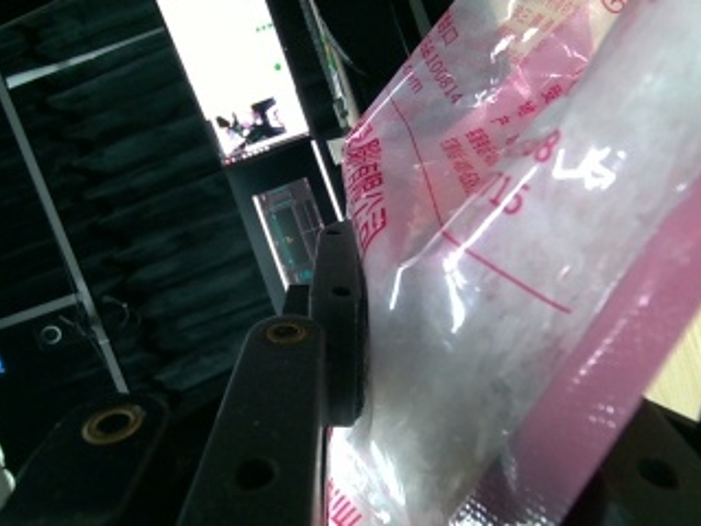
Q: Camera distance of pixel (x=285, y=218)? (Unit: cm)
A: 168.8 centimetres
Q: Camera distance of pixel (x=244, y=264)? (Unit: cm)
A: 215.0 centimetres
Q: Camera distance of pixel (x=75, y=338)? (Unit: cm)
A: 224.6 centimetres
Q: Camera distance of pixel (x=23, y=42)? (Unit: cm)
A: 216.9 centimetres
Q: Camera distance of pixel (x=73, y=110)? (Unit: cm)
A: 215.7 centimetres
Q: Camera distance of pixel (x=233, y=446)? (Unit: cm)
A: 5.5 centimetres
